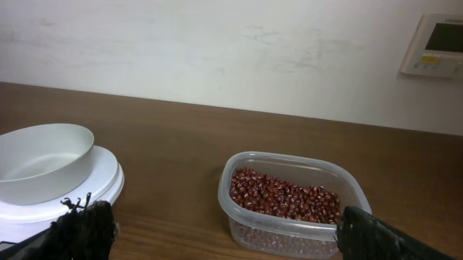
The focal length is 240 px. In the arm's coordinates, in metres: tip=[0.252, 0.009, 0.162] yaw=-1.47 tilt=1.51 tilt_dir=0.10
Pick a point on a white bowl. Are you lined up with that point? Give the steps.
White bowl: at (45, 163)
Going straight down, the gripper lands: below the picture
Error right in the picture ≈ -0.243 m
Error up in the picture ≈ 0.188 m
Picture right, in the arm's axes = (cos(yaw), sin(yaw)) = (cos(-1.47), sin(-1.47)) = (0.101, -0.995)
Picture up, in the arm's axes = (-sin(yaw), cos(yaw)) = (0.995, 0.101)
Move = error right × picture right + error up × picture up = -0.243 × (0.101, -0.995) + 0.188 × (0.995, 0.101) = (0.163, 0.261) m
Target = tip + move = (0.252, 0.009) + (0.163, 0.261) = (0.415, 0.270) m
Distance to move = √(0.163² + 0.261²) = 0.308 m
Lined up (within 0.02 m)? 0.308 ≥ 0.02, so no
